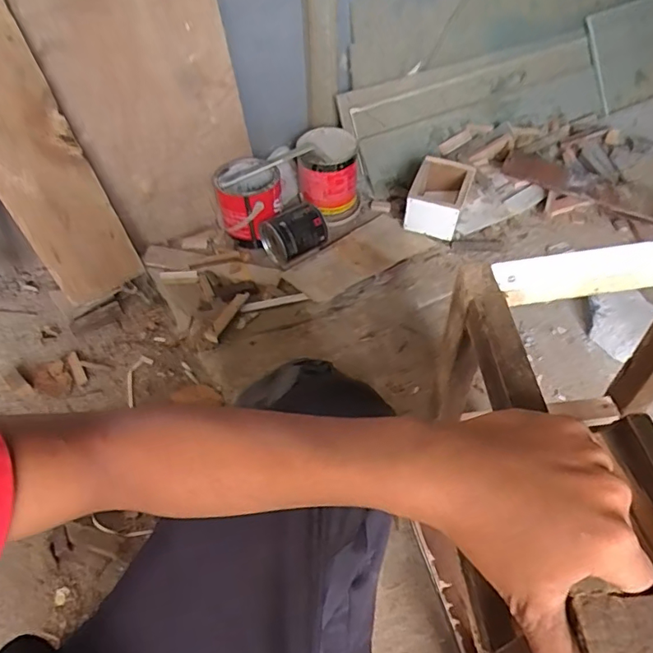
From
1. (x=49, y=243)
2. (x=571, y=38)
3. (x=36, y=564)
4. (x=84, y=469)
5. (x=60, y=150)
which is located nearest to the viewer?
(x=84, y=469)

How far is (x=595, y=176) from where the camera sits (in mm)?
1345

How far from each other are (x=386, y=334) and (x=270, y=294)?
0.887 feet

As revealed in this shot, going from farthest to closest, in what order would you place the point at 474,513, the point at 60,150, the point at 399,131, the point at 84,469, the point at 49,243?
the point at 399,131, the point at 49,243, the point at 60,150, the point at 84,469, the point at 474,513

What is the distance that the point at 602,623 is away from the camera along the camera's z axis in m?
0.223

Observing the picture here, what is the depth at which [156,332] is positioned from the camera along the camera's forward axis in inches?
42.81

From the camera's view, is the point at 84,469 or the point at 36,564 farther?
the point at 36,564

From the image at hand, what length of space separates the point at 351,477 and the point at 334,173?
1063 mm

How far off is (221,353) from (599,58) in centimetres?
151.9

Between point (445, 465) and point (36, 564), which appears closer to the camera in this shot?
point (445, 465)

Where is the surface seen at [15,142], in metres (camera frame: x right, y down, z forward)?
(-0.566, -0.334, 0.922)

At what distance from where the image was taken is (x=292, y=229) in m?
1.154

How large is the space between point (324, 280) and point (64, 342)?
1.890 feet

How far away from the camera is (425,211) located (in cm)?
119.5

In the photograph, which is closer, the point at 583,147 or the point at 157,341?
the point at 157,341

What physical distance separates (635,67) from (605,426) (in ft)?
5.403

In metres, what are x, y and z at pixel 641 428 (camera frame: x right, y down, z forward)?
(0.313, 0.101, 0.502)

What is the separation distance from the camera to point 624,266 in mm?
358

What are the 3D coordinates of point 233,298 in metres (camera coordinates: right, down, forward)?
(-0.197, -0.061, 1.082)

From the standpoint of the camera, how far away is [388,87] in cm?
134.8

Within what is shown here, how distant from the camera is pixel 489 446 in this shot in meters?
0.257

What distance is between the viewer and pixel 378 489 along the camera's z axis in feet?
0.867

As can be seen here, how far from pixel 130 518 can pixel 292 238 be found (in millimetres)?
661
